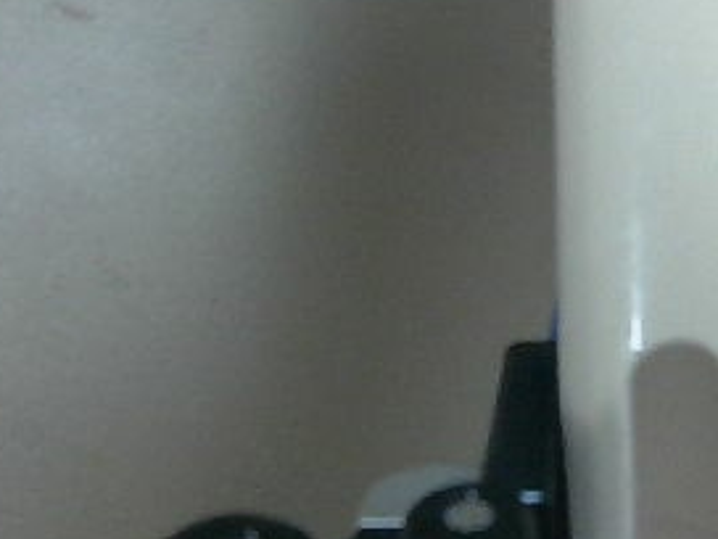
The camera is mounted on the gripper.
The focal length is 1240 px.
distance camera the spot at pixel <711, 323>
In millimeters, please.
about 136 millimeters
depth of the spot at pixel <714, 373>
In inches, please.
about 5.4 inches
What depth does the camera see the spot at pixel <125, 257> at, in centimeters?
about 31.2 centimeters
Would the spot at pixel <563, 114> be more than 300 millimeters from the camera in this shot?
no
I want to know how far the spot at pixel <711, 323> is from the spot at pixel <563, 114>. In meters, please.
about 0.030 meters
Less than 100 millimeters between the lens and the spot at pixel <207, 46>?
no
